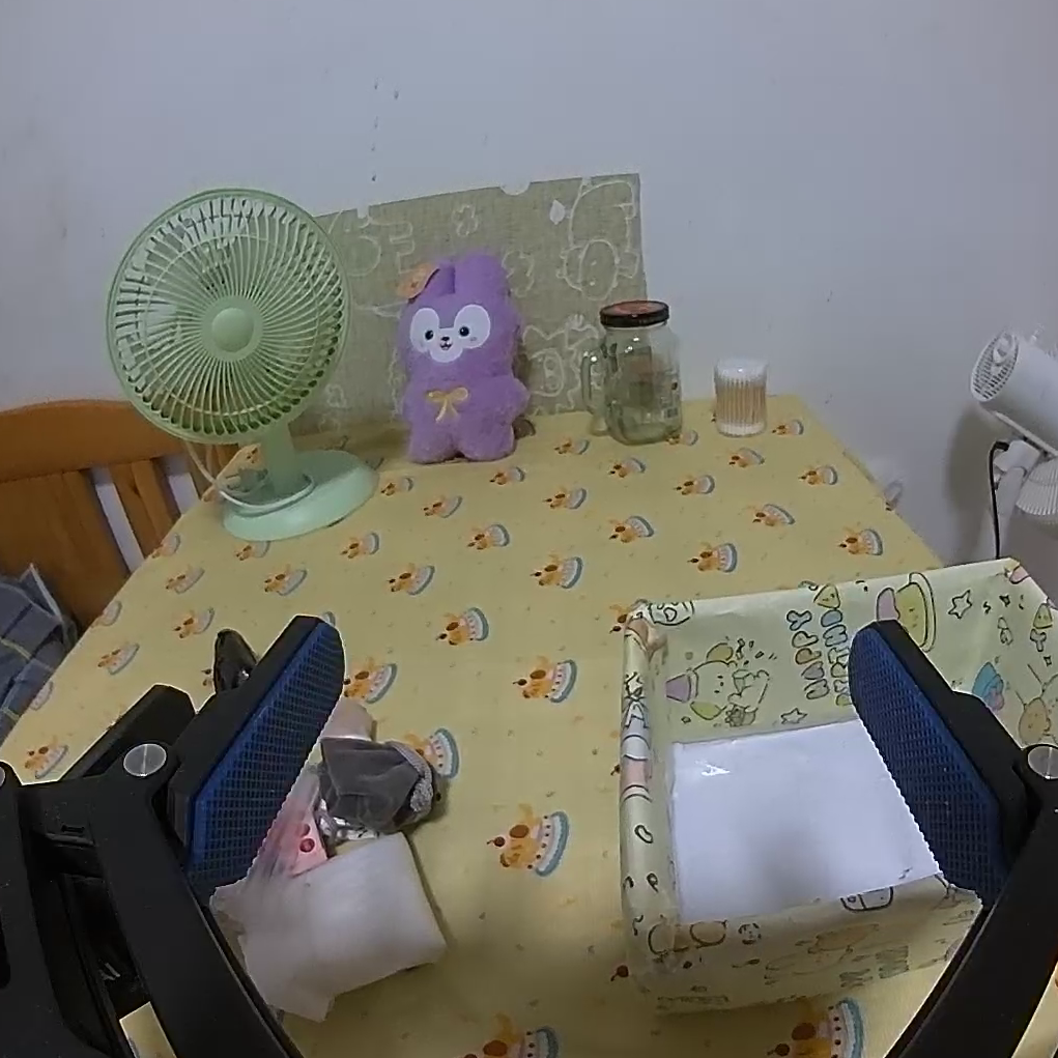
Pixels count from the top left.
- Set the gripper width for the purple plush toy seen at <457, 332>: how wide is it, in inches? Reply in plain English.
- The purple plush toy seen at <457, 332>: about 4.7 inches.
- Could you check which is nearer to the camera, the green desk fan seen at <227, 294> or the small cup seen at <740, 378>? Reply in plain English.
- I'd say the green desk fan.
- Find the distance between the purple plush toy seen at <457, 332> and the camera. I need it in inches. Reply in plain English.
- That's 25.8 inches.
